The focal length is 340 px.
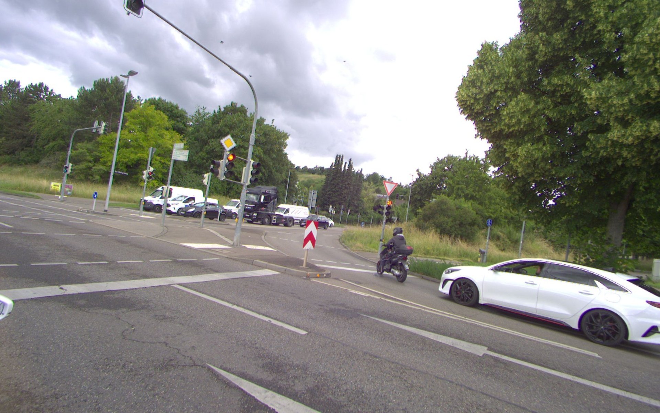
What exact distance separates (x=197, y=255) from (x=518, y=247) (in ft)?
85.7

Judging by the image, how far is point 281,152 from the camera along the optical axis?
205 feet

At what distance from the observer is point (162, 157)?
4792cm

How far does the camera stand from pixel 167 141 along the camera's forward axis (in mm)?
47881

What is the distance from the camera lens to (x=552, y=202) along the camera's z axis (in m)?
12.1

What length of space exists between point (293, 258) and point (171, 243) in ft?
13.2

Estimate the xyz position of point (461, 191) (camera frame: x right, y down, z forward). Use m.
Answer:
(12.72, -2.24, 33.21)

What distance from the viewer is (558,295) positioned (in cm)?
689

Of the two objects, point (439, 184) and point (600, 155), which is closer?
point (600, 155)

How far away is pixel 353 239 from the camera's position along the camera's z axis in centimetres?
2484

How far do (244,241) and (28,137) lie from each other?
63.3 meters

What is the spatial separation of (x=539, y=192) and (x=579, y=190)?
5.12 feet

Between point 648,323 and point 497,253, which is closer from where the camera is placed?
point 648,323

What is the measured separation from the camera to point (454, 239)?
1034 inches

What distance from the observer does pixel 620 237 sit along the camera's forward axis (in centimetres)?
1020

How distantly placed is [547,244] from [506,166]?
65.7 feet

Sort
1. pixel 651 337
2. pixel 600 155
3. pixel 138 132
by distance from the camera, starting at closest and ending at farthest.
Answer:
pixel 651 337, pixel 600 155, pixel 138 132

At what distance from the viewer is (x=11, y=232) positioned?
8972 mm

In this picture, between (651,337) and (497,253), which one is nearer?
(651,337)

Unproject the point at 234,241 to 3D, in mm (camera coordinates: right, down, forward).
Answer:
(-3982, 1028, 13978)

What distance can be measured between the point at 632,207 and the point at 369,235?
53.7 ft

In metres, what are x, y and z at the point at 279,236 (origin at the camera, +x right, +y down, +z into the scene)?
(-3.21, 1.26, 21.01)

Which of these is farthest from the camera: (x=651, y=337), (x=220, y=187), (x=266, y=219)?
(x=220, y=187)
